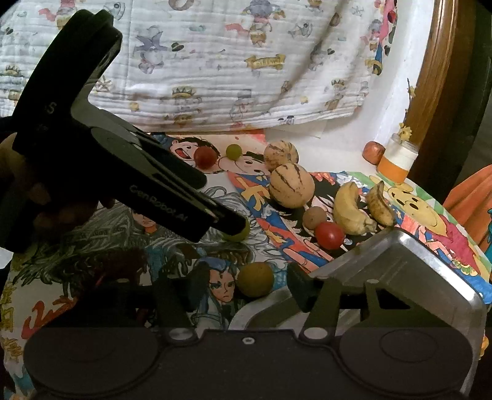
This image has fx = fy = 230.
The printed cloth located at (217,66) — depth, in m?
0.30 m
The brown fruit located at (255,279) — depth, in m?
0.16 m
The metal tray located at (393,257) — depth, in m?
0.24 m
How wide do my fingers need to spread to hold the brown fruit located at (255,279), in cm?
3 cm
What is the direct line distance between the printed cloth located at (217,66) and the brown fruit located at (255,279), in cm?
31 cm
